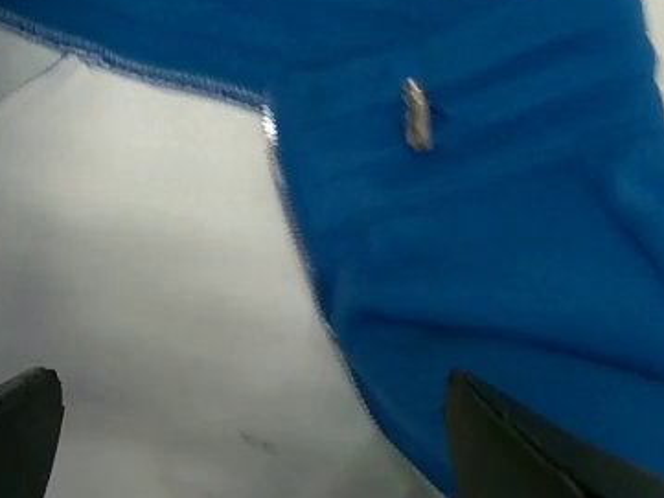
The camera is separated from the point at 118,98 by 30.7cm.
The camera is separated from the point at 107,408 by 29.8cm.
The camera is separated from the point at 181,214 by 30.4cm.
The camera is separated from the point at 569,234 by 27.2cm.
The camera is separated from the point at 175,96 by 30.7cm.
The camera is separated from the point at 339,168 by 28.8cm.
